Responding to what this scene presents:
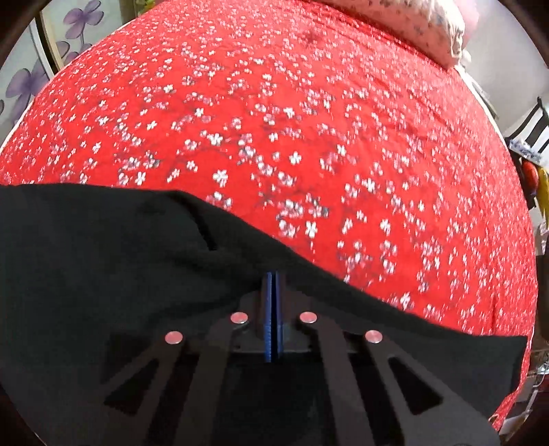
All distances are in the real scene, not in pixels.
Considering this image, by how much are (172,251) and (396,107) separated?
0.961ft

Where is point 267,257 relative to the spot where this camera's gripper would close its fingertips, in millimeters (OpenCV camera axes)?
(-3, -18, -21)

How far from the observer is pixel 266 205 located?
131 millimetres

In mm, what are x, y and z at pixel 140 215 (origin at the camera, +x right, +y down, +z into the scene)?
(-78, -5, 106)

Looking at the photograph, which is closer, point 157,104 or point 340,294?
point 340,294

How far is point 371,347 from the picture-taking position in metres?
0.054

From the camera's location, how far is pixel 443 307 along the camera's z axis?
0.428 ft

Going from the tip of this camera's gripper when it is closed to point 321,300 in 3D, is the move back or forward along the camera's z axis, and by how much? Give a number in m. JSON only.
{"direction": "back", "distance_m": 0.026}

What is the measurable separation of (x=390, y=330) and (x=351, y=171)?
11.8cm

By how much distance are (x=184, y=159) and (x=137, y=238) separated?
63 mm

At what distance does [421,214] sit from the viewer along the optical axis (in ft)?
0.510

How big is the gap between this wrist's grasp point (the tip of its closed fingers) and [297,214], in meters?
0.044

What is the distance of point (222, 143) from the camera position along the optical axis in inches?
5.53

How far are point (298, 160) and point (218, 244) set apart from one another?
83mm

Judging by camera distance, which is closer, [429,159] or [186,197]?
[186,197]

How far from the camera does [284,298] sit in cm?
8.2

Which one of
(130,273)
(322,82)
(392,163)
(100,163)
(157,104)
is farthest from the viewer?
(322,82)

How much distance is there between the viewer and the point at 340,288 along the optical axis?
108 mm

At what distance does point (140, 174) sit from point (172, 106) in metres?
0.070

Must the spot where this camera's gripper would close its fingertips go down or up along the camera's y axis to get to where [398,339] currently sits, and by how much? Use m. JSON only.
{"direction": "down", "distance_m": 0.037}

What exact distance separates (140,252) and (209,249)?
41mm

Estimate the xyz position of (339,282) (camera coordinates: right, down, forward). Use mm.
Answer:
(36, 32, 109)

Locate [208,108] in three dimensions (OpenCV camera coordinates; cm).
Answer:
(-5.4, -9.6, 15.0)

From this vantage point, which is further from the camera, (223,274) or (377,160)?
(377,160)

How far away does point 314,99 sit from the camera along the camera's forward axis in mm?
177

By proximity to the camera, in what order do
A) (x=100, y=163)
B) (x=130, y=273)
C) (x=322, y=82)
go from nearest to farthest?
(x=130, y=273), (x=100, y=163), (x=322, y=82)

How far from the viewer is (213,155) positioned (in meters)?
0.136
